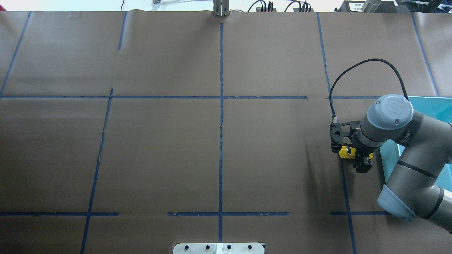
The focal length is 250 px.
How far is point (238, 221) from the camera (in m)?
0.748
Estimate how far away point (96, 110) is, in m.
0.875
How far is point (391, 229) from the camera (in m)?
0.744
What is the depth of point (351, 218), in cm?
75.9
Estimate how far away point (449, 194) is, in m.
0.488
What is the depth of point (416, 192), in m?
0.496
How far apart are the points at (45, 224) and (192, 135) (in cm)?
51.2
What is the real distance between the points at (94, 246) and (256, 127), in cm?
61.2
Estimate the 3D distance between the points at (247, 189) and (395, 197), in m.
0.399
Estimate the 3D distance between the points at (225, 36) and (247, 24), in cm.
11.6
